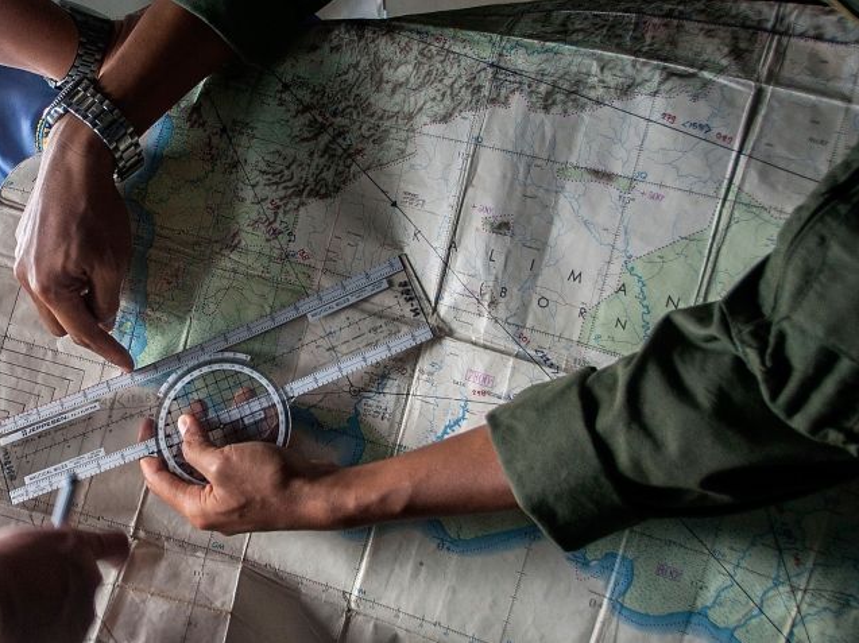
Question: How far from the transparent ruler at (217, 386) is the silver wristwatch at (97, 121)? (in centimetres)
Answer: 20.3 cm.

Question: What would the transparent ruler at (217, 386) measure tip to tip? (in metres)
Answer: 0.325 m.

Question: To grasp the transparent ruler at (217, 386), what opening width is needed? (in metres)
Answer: 0.073 m.

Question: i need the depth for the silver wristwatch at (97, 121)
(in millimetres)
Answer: 686 mm.

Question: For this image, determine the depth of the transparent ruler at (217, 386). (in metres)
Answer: 0.702 m.

